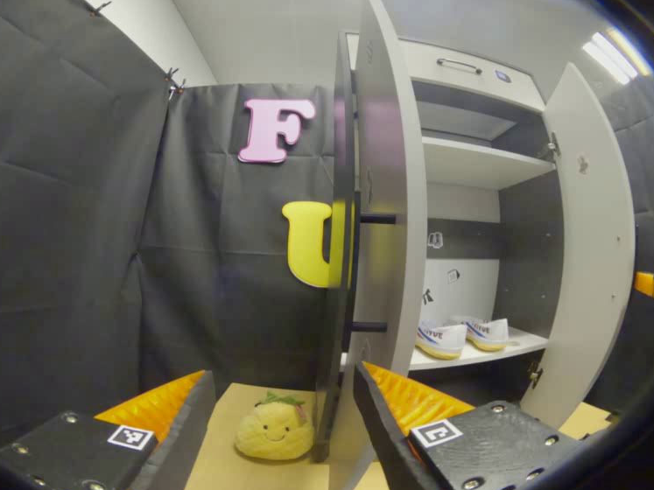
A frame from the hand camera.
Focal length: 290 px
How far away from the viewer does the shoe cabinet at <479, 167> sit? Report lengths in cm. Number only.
61.0
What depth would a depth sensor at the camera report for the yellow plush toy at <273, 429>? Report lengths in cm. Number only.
50.7
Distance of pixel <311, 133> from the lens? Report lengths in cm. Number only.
105.3
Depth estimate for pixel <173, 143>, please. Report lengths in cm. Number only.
97.0
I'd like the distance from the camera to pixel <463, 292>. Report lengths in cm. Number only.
80.8
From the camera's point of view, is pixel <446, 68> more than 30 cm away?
yep
